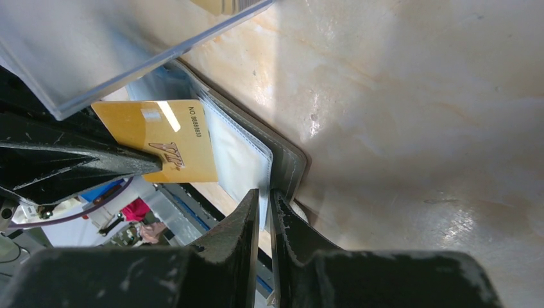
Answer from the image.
Measured from the fingertips, the gold credit card is 70 mm away.
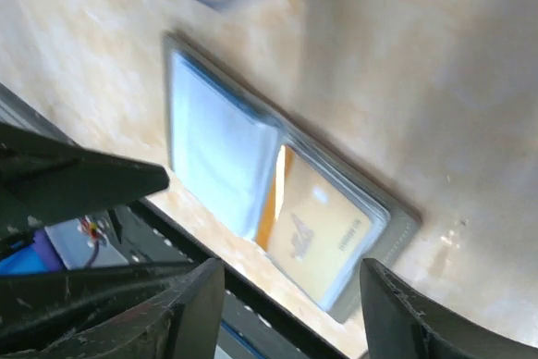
Measured from the fingertips, the card holder located at (295,202) is 55 mm away.
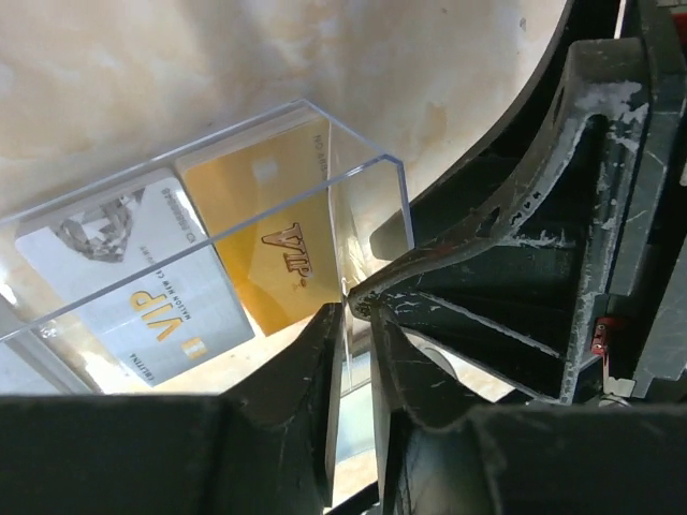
Measured from the fingertips, the yellow credit card is 49 mm away.
